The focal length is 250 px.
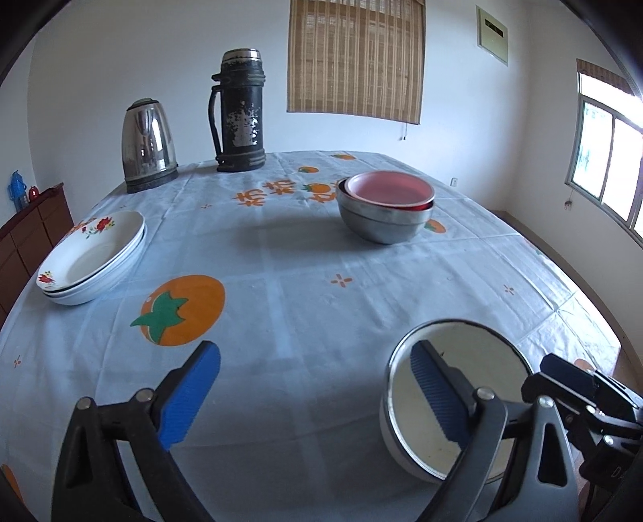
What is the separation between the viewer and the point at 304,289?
0.231 meters

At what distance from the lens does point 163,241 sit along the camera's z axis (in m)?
0.291

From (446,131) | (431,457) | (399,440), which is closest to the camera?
(399,440)

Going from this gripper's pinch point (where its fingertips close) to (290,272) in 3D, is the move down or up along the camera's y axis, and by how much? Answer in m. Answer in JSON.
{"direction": "up", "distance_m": 0.037}

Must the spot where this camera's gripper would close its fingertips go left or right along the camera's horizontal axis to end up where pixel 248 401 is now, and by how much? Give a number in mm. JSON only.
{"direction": "left", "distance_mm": 43}

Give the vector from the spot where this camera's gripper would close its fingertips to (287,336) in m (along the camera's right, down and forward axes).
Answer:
(-0.020, 0.013, 0.056)

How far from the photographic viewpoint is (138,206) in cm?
40.0

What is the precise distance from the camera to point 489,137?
1.924 meters

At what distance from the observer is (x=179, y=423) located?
0.066m

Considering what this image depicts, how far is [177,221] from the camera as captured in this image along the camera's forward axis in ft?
1.105

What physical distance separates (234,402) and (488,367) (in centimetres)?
17.3

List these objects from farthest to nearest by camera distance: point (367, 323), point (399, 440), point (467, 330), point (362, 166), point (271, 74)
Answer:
1. point (271, 74)
2. point (362, 166)
3. point (367, 323)
4. point (467, 330)
5. point (399, 440)

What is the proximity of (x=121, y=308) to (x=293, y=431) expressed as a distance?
20.3 cm

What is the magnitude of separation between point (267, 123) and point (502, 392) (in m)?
1.967

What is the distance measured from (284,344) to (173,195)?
434mm

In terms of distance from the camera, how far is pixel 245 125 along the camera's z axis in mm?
496

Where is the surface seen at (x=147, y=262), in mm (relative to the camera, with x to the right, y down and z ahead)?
(-206, -15, 253)

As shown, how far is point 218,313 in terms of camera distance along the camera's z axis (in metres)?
0.200

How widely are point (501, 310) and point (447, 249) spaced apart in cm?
12.1

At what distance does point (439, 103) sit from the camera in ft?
5.446

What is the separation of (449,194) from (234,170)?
537mm

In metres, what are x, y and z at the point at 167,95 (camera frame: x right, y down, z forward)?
(-1.076, -1.314, 1.192)

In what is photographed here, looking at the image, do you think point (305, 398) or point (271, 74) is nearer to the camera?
point (305, 398)

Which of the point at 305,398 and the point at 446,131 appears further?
the point at 446,131

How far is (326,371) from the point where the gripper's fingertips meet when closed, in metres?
0.048

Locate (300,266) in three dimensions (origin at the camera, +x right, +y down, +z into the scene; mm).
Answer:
(-14, -9, 258)

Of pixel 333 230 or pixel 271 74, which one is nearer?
pixel 333 230
